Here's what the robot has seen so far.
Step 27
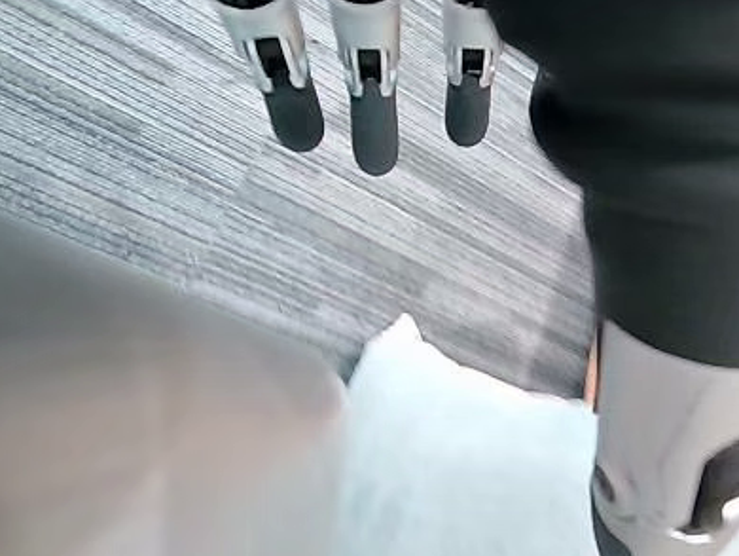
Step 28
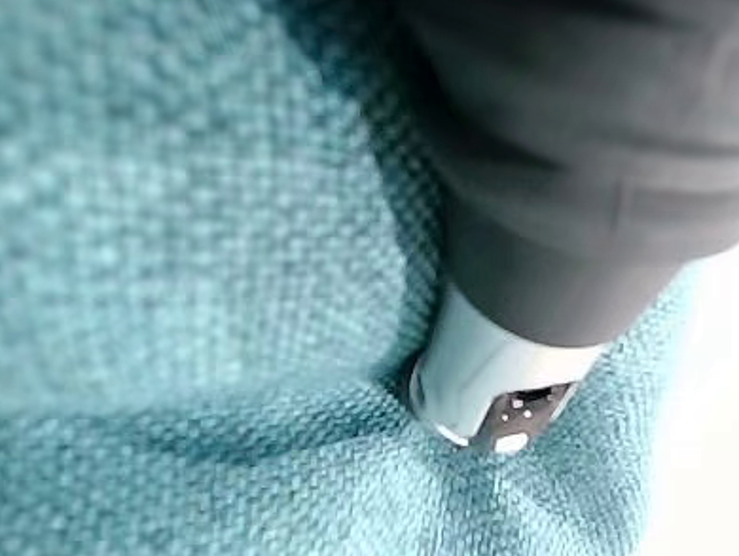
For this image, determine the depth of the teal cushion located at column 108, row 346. approximately 0.112 metres
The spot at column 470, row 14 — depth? approximately 0.061 metres
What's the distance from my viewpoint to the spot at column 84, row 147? approximately 0.097 metres
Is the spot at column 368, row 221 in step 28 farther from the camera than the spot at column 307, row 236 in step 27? no
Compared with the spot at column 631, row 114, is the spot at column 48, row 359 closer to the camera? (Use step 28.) no
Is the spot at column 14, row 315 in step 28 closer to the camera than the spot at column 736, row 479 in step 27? no
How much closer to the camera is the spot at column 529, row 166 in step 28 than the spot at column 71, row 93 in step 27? 0.449 metres
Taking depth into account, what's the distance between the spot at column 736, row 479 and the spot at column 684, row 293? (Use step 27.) approximately 0.038 metres
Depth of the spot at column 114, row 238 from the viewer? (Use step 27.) approximately 0.509 metres
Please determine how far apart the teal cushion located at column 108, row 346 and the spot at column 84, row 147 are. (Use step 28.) approximately 0.036 metres
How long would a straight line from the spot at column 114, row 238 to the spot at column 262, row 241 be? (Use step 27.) approximately 0.120 metres
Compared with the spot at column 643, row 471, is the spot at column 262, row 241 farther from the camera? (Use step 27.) yes
